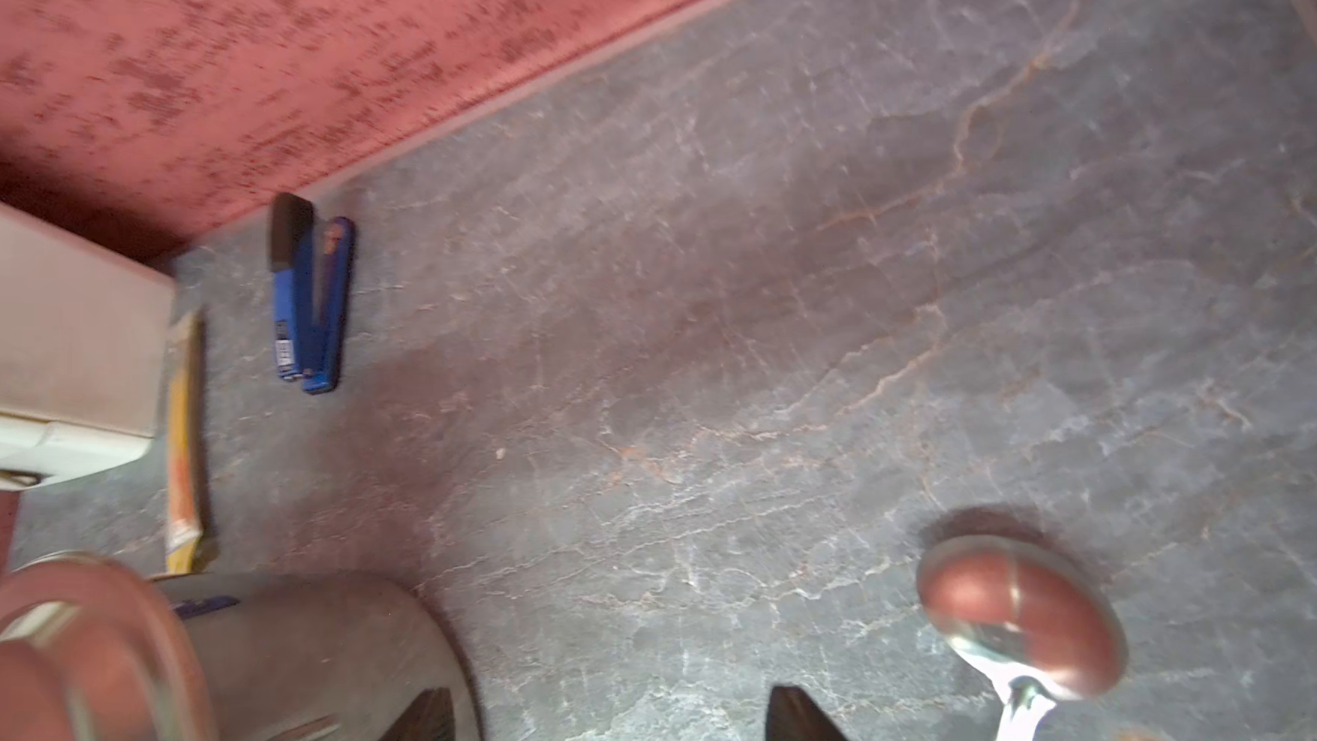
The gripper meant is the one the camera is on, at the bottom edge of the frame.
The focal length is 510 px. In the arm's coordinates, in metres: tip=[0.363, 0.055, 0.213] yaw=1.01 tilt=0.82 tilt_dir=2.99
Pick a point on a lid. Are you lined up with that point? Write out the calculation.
Lid: at (53, 730)
Going straight down, the gripper lands at: (748, 630)
Offset right in the picture ≈ -0.207 m
Offset up in the picture ≈ -0.025 m
Picture right, in the arm's axes = (cos(yaw), sin(yaw)) = (cos(1.01), sin(1.01)) = (0.532, 0.847)
Picture up, in the arm's axes = (-sin(yaw), cos(yaw)) = (-0.847, 0.532)
Move = offset right · picture right + offset up · picture up = -0.207 · (0.532, 0.847) + (-0.025) · (-0.847, 0.532) = (-0.089, -0.189) m
Target = tip + move = (0.363, 0.055) + (-0.089, -0.189) = (0.274, -0.134) m
Distance to move = √((-0.089)² + (-0.189)²) = 0.209 m
Lined up (within 0.02 m)? 0.209 ≥ 0.02, so no
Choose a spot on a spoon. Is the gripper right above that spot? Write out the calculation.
Spoon: at (1014, 607)
Going straight down, the gripper lands at: (748, 630)
Offset right in the picture ≈ 0.111 m
Offset up in the picture ≈ 0.015 m
Picture right, in the arm's axes = (cos(yaw), sin(yaw)) = (cos(1.01), sin(1.01)) = (0.532, 0.847)
Picture up, in the arm's axes = (-sin(yaw), cos(yaw)) = (-0.847, 0.532)
Move = offset right · picture right + offset up · picture up = 0.111 · (0.532, 0.847) + 0.015 · (-0.847, 0.532) = (0.046, 0.102) m
Target = tip + move = (0.363, 0.055) + (0.046, 0.102) = (0.409, 0.157) m
Distance to move = √(0.046² + 0.102²) = 0.112 m
Lined up (within 0.02 m)? 0.112 ≥ 0.02, so no
